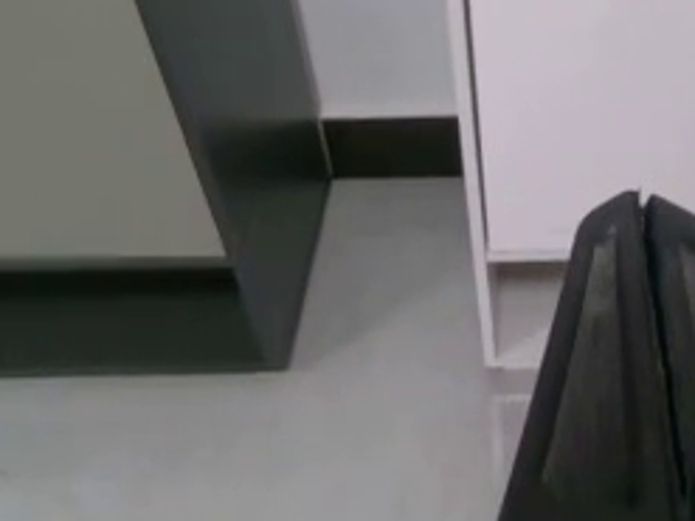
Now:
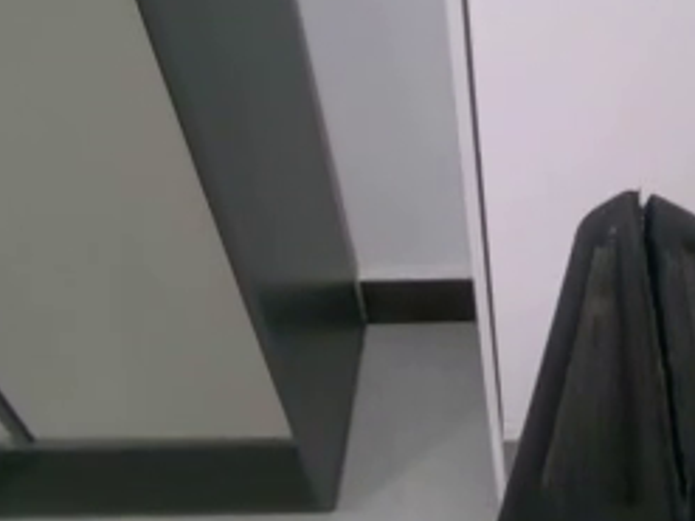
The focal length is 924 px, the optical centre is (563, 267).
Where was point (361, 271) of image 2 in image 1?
[324, 108]
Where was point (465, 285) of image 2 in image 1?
[450, 128]
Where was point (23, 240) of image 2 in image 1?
out of view
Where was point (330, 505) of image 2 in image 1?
[282, 364]
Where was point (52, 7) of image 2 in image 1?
out of view
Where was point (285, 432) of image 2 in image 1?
[219, 252]
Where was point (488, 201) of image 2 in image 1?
out of view
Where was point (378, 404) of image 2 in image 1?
[343, 258]
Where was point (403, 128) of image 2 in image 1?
out of view
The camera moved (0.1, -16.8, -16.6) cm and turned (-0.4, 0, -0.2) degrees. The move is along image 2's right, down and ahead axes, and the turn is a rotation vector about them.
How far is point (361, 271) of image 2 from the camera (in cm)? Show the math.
Same point in image 1: (324, 108)
Lens distortion: small
Without the rotation = (324, 108) rotated by (0.4, 0, 0.2) degrees = (324, 101)
Disparity in y = 101 − 271 = -170 px
Pixels from centre = 101 − 267 = -166 px
Depth = (focal length × move down − pixels from centre × move ahead) ÷ disparity = (924 × (-16.8) − (-166) × (-16.6)) ÷ (-170) = (-15523.2 − 2755.6) ÷ (-170) = -18278.8 ÷ (-170) = 107.5 cm
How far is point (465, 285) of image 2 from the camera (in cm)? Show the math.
Same point in image 1: (450, 128)
Lens distortion: small
Without the rotation = (450, 128) rotated by (0.4, 0, 0.2) degrees = (450, 121)
Disparity in y = 121 − 285 = -164 px
Pixels from centre = 121 − 267 = -146 px
Depth = (focal length × move down − pixels from centre × move ahead) ÷ disparity = (924 × (-16.8) − (-146) × (-16.6)) ÷ (-164) = (-15523.2 − 2423.6) ÷ (-164) = -17946.8 ÷ (-164) = 109.4 cm
